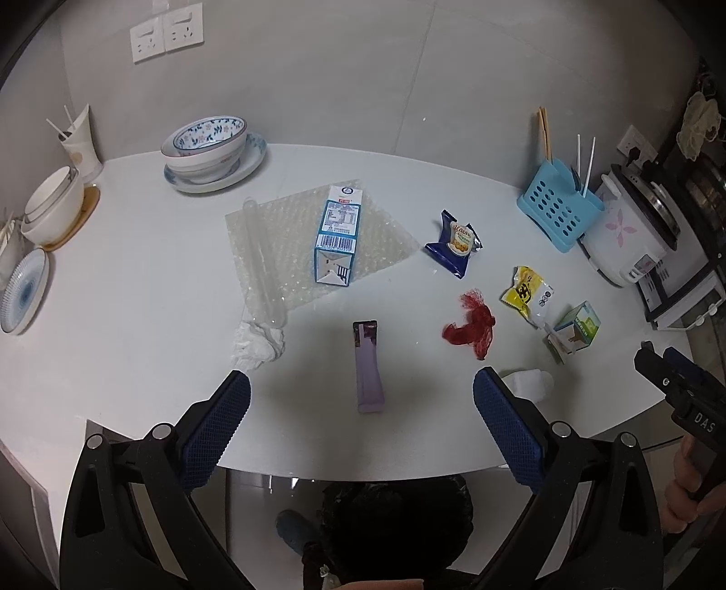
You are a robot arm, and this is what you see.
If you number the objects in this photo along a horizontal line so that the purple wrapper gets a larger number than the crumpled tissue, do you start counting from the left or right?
left
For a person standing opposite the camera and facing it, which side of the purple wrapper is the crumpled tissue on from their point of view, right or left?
right
